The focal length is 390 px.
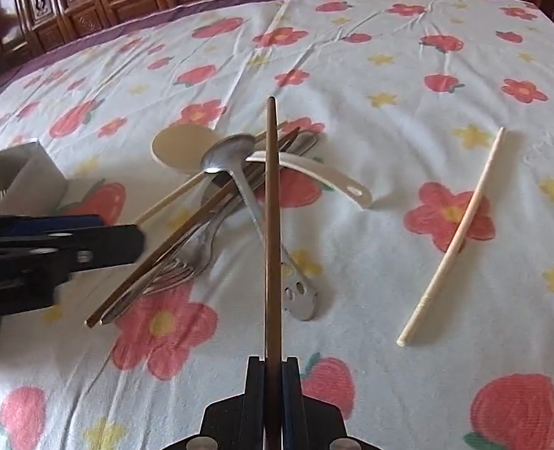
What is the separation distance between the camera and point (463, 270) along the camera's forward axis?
193 millimetres

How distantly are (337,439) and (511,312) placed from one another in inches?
5.56

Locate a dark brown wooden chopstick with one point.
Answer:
(272, 240)

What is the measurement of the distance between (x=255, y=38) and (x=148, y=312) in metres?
0.38

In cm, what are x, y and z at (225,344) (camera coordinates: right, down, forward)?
(-2.7, 6.1, 19.5)

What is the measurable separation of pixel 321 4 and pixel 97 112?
1.145ft

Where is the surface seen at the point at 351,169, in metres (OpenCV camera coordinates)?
(0.050, -0.038, 0.261)

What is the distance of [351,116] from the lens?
303mm

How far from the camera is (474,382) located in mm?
153

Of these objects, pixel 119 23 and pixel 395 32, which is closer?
pixel 395 32

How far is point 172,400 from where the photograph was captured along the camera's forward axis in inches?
7.05

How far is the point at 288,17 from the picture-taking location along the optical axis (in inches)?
19.64

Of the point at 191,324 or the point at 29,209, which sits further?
the point at 29,209

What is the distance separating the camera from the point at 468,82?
1.024 ft

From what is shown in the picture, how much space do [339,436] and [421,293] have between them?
126 mm

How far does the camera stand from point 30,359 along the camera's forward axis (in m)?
0.21

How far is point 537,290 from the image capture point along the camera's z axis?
6.86 inches

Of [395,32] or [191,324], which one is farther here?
[395,32]
